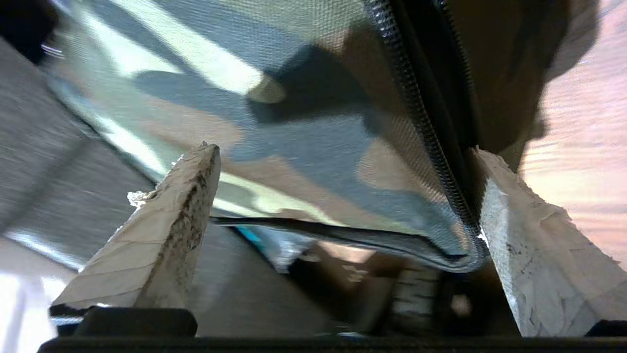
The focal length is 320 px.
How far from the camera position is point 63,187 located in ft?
1.68

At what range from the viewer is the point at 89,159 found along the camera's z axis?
0.54 meters

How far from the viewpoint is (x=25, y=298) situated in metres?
0.49

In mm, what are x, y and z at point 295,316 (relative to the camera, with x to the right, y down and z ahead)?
(-50, 379, 860)

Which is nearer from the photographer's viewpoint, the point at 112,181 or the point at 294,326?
the point at 112,181

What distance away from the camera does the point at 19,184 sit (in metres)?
0.46

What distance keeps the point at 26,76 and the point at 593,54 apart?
0.66m

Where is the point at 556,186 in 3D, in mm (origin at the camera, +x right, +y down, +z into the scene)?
(242, 8, 309)

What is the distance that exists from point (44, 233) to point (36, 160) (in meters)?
0.12

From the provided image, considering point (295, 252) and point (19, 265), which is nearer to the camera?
point (19, 265)

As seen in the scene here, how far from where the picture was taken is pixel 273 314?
0.81 meters

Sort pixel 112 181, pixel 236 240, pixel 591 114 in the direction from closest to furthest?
pixel 591 114, pixel 112 181, pixel 236 240

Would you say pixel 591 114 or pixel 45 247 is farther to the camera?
pixel 45 247

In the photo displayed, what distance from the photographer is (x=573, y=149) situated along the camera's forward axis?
0.27 metres

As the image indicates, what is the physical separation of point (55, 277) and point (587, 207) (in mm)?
737

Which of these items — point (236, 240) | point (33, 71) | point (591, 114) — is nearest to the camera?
point (591, 114)

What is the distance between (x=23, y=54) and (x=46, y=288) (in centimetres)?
36.1

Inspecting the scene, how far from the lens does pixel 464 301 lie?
488 millimetres

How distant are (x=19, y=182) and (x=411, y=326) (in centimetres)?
60.6

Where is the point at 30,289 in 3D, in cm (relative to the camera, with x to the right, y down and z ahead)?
(-44.4, 17.4, 49.0)

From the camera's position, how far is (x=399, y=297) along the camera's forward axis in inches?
18.99

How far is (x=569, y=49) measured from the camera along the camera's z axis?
0.708 ft

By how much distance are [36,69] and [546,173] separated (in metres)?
0.68
